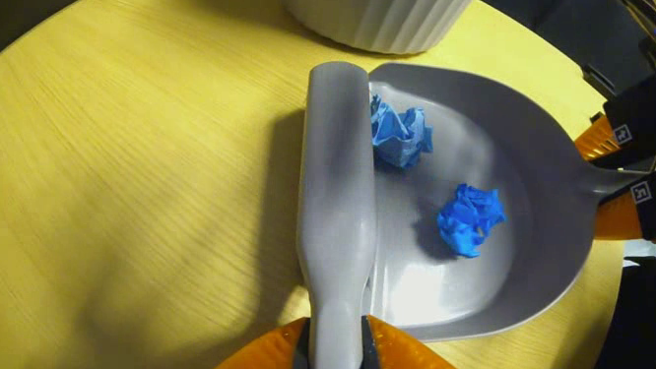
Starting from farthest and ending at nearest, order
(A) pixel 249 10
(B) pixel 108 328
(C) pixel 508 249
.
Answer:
(A) pixel 249 10, (C) pixel 508 249, (B) pixel 108 328

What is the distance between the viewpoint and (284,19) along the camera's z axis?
27.0cm

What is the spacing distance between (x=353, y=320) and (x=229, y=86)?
203 mm

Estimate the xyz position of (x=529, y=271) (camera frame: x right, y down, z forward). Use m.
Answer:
(0.138, 0.069, 0.178)

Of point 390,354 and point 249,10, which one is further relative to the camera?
point 249,10

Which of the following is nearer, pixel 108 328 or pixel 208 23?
pixel 108 328

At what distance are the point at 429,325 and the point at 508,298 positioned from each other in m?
0.058

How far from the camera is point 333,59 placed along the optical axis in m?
0.253

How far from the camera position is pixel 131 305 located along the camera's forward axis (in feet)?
0.480

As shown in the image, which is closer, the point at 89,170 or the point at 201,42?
the point at 89,170

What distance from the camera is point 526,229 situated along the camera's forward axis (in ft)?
0.662

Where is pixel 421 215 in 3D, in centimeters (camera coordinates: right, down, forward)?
(6.1, 2.3, 20.0)

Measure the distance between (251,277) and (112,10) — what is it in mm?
351

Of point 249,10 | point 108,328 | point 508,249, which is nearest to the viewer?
point 108,328

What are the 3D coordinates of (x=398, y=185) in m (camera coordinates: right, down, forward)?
(0.047, 0.001, 0.204)

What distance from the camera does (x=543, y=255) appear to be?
0.178 m

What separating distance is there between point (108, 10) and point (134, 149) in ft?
0.760

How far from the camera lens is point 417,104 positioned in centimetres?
22.2

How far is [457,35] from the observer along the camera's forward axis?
31.4cm

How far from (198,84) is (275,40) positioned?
86mm

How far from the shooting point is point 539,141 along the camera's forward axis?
0.647 feet

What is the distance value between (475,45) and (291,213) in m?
0.311

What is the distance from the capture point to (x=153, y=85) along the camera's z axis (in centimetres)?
21.1
